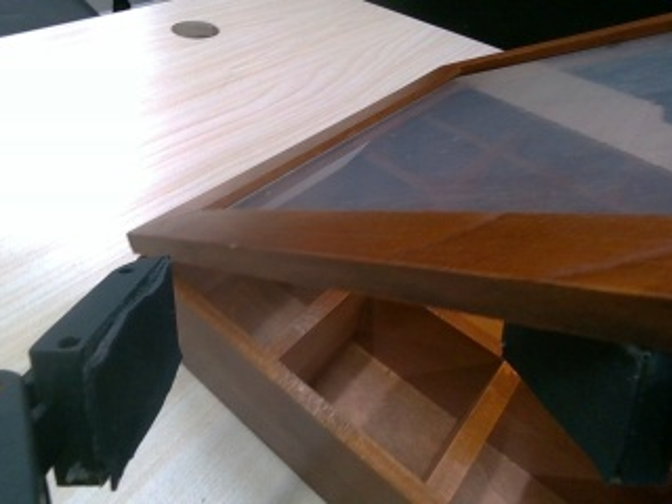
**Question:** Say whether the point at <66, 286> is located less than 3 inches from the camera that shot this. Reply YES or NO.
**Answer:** NO

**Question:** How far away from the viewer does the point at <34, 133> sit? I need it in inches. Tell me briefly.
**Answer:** About 11.9 inches.

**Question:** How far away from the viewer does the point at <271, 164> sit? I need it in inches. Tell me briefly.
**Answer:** 8.5 inches, roughly.

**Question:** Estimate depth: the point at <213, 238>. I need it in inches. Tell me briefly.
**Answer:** 5.3 inches.

